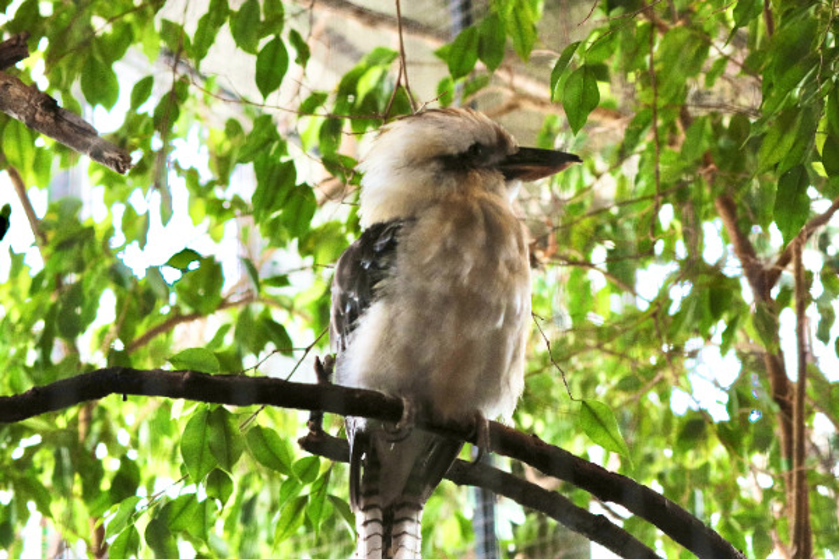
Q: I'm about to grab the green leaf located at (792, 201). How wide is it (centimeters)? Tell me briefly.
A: The real width of the green leaf located at (792, 201) is roughly 3 cm.
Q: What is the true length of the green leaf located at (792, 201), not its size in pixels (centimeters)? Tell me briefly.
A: The estimated length of the green leaf located at (792, 201) is 7 cm.
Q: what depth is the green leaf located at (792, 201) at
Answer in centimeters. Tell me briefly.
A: Looking through the camera, the green leaf located at (792, 201) is about 132 cm away.
